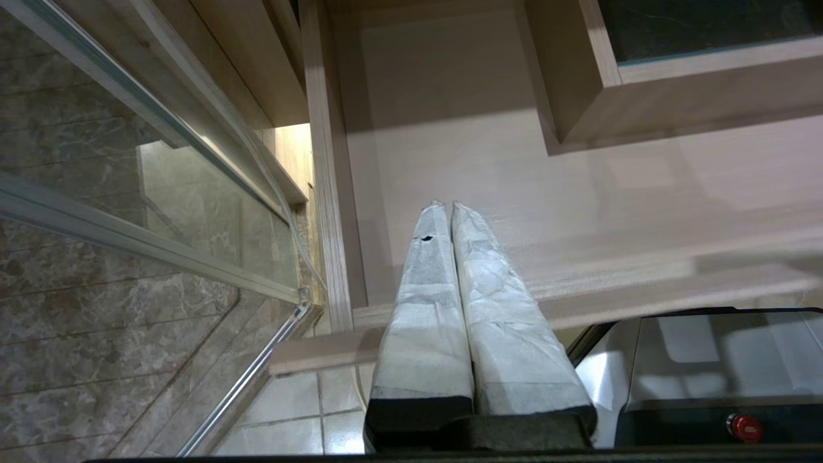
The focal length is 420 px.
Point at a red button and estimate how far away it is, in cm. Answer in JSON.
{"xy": [744, 426], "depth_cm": 41.0}
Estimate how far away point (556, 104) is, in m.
0.457
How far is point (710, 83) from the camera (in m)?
0.371
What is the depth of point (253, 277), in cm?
45.7
